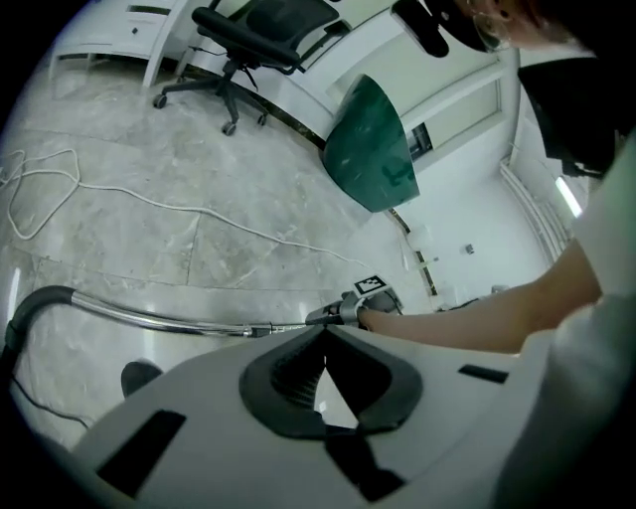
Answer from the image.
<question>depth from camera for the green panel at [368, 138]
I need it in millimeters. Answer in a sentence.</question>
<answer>The distance between the lens and the green panel at [368, 138] is 794 mm.</answer>
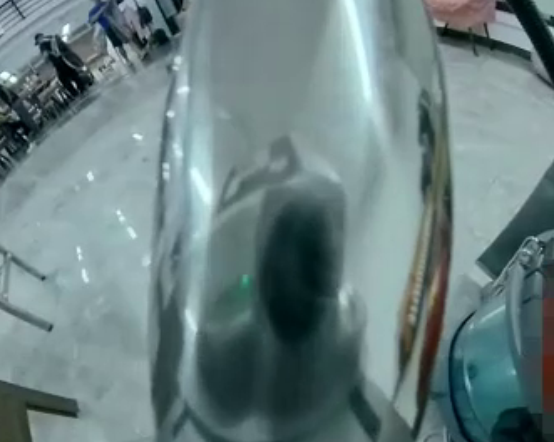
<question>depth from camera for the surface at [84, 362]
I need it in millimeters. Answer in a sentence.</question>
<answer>The distance between the lens and the surface at [84, 362] is 623 mm.</answer>
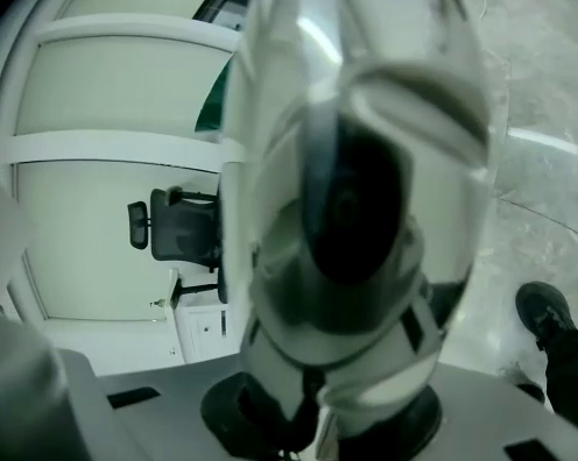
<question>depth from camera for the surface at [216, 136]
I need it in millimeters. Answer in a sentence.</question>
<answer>The distance between the lens and the surface at [216, 136] is 1349 mm.</answer>
